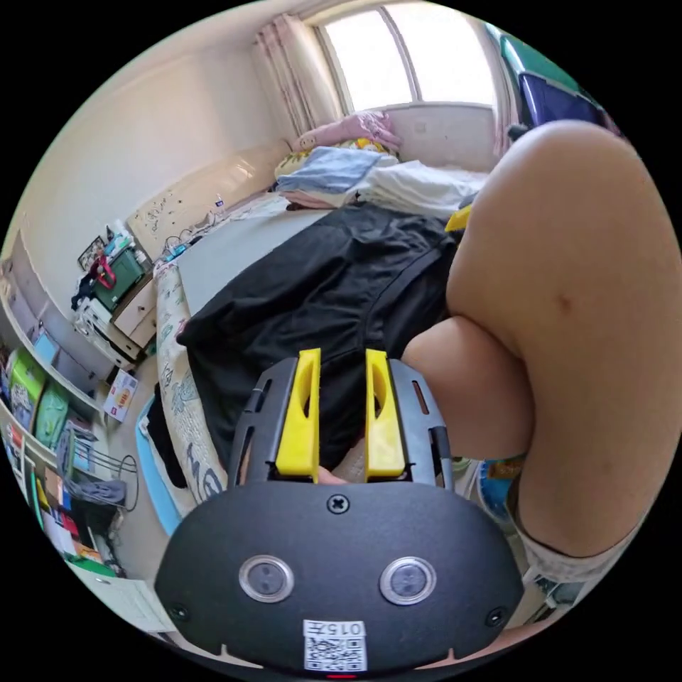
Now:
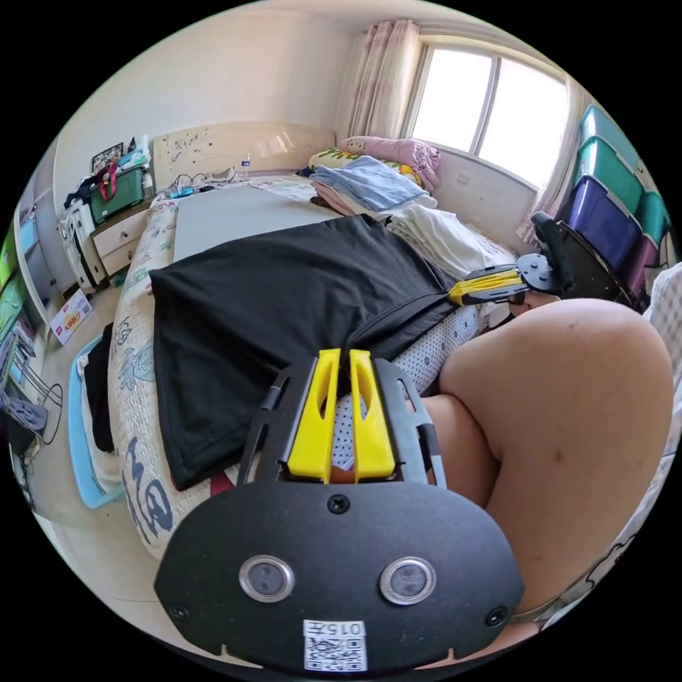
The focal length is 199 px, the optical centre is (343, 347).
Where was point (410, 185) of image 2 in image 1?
[365, 154]
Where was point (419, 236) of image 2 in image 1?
[389, 195]
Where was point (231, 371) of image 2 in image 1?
[251, 367]
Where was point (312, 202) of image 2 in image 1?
[289, 210]
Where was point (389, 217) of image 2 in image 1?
[357, 192]
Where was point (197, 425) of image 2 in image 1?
[234, 414]
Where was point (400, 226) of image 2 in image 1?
[369, 195]
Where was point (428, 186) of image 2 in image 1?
[392, 148]
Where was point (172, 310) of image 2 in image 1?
[201, 344]
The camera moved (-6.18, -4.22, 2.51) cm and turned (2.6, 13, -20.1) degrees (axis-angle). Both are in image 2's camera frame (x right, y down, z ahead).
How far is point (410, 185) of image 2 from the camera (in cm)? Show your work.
In image 1: (365, 154)
Lens distortion: too large to triangulate
Depth ~ 66.6 cm
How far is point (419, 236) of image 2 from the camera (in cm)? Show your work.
In image 1: (389, 195)
Lens distortion: too large to triangulate
Depth ~ 53.1 cm
